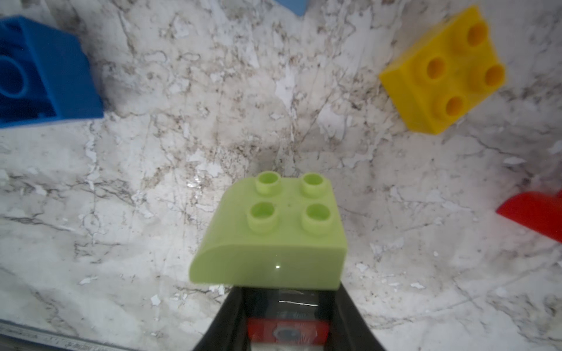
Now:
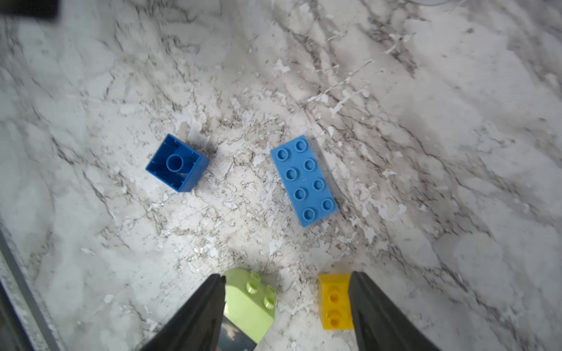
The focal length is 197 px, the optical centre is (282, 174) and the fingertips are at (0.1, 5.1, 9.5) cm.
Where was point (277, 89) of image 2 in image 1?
out of view
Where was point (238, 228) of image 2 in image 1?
[216, 110]
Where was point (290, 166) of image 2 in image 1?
out of view
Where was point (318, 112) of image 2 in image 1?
out of view
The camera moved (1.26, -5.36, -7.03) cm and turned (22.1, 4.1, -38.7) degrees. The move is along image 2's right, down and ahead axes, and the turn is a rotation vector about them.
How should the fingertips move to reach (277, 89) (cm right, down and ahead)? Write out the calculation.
In image 1: out of view, so can't triangulate
Depth by eye ≈ 18.4 cm
Right of the camera ≈ -0.5 cm
Down from the camera ≈ -7.4 cm
From the fingertips = (right, down, depth) − fingertips = (-0.5, -7.4, 18.4) − (0.1, 5.1, 9.5) = (-0.6, -12.5, 8.9) cm
If I closed now, would that point be between the fingertips? no
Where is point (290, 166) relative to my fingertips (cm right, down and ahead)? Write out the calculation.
In image 1: out of view, so can't triangulate
Depth by eye ≈ 15.9 cm
Right of the camera = (x − centre x) × depth ÷ focal length = (290 − 282) × 15.9 ÷ 197 = 0.6 cm
Down from the camera = (y − centre y) × depth ÷ focal length = (166 − 174) × 15.9 ÷ 197 = -0.6 cm
From the fingertips = (right, down, depth) − fingertips = (0.6, -0.6, 15.9) − (0.1, 5.1, 9.5) = (0.5, -5.7, 6.4) cm
If I closed now, would that point be between the fingertips? no
